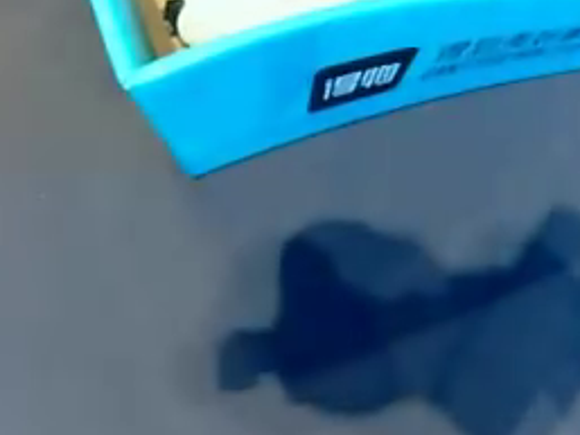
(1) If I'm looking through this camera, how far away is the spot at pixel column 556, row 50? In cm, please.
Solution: 27.3 centimeters
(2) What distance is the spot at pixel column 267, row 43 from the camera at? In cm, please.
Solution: 17.5 centimeters
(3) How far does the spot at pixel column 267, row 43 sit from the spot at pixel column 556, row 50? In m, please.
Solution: 0.215 meters
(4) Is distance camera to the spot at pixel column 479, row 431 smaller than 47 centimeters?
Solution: Yes
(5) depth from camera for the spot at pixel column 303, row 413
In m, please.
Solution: 0.282 meters
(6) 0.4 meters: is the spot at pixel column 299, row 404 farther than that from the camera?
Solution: No
